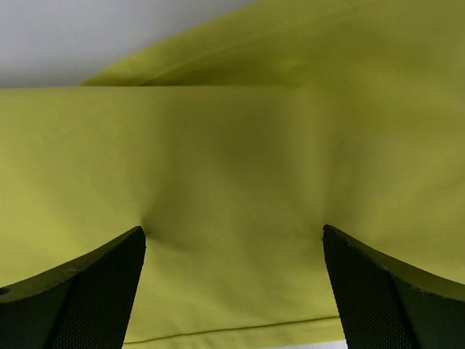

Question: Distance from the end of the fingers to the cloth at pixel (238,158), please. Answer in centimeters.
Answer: 3.7 centimeters

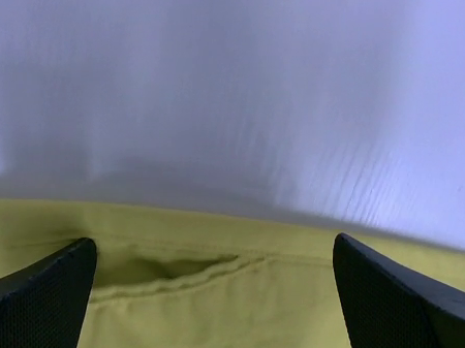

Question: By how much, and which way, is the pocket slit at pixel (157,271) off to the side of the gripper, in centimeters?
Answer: left: 2.1 centimeters

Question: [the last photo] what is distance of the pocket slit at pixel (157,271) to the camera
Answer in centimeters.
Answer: 15.8 centimeters

